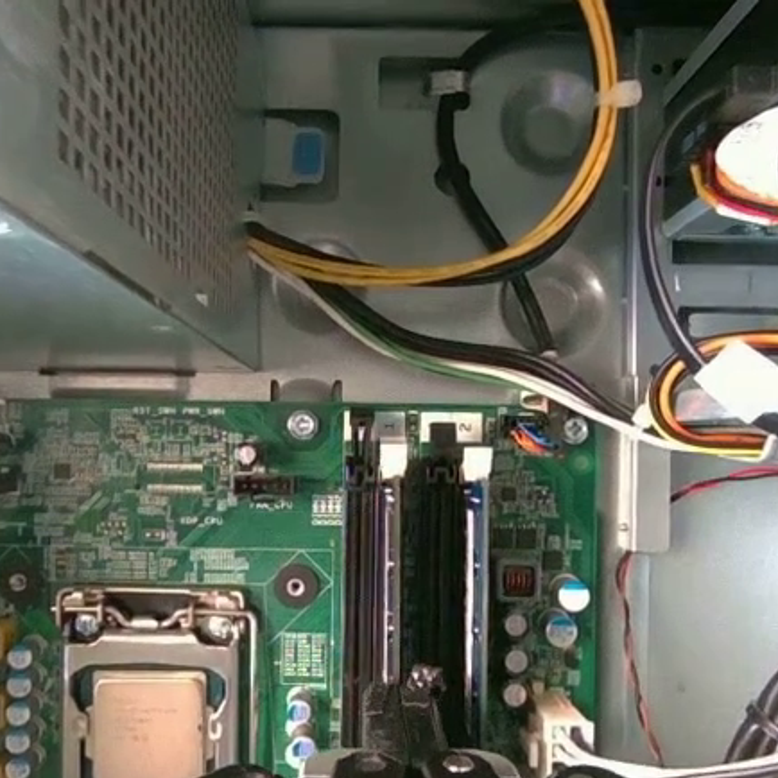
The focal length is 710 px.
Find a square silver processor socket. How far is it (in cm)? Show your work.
Location: (147, 716)
Edge pixels: (88, 734), (205, 734)
Size in the image = 205 - 88 = 117 px
Physical size ≈ 3.1 cm
Depth = focal length · physical size / size in the image = 710 · 3.1 / 117 = 18.8 cm
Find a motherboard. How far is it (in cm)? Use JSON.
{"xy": [63, 608], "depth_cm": 18.8}
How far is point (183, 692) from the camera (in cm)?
18.5
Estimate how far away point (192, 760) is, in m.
0.18
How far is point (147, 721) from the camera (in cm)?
18.5
